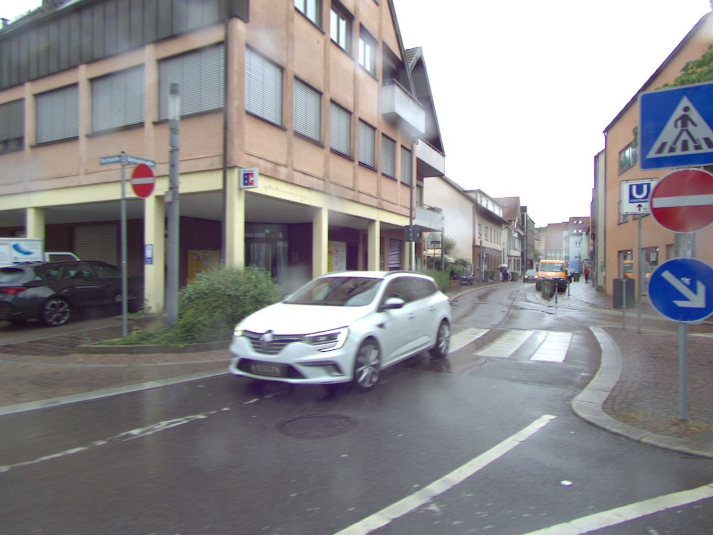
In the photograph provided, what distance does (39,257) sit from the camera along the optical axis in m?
12.7

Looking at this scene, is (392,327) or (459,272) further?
(459,272)

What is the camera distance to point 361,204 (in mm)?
16887

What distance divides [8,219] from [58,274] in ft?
40.1

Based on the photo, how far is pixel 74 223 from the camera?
19884mm

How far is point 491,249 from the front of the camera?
5404 centimetres

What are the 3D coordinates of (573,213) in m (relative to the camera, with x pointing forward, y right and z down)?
(4.93, 2.26, -0.54)

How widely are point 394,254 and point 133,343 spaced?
20445 millimetres

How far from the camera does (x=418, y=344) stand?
7293 millimetres

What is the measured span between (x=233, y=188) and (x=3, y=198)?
968cm

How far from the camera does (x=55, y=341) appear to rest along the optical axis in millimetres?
8702

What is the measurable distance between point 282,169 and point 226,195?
2086 millimetres

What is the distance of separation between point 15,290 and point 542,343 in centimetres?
1117

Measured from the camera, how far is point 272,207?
15.1m

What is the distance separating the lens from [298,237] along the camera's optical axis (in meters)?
19.4

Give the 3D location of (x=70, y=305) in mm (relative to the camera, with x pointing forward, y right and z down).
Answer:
(10983, -6797, 875)

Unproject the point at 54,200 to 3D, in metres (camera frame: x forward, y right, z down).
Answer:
(13.86, -9.07, -1.93)

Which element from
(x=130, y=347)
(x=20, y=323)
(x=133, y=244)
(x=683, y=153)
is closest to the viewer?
(x=683, y=153)

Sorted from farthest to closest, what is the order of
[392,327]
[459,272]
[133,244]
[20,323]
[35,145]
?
[459,272] > [133,244] > [35,145] > [20,323] > [392,327]

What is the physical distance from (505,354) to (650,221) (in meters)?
3.85

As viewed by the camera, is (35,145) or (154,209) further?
(35,145)

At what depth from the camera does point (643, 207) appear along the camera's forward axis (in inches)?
183
